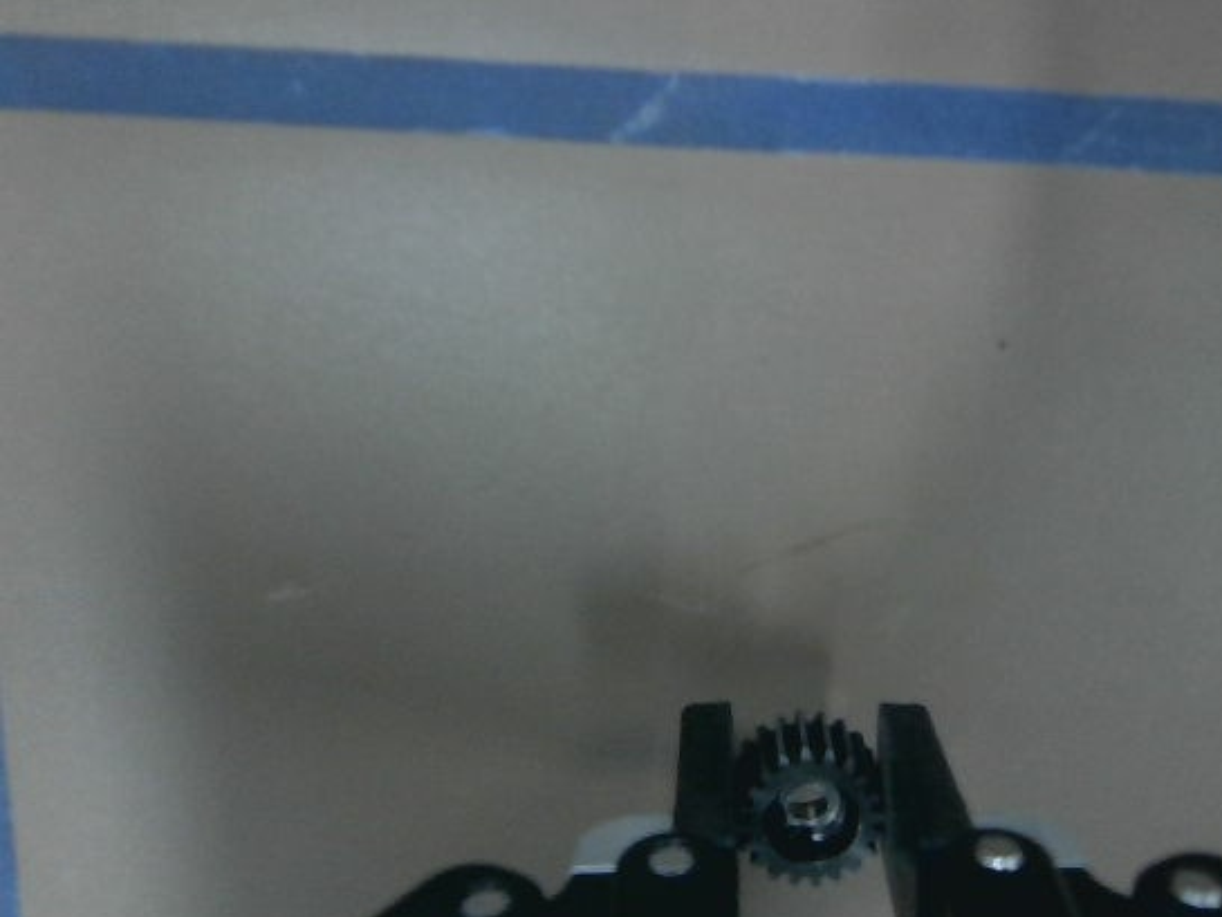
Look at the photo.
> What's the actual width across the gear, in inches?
0.6
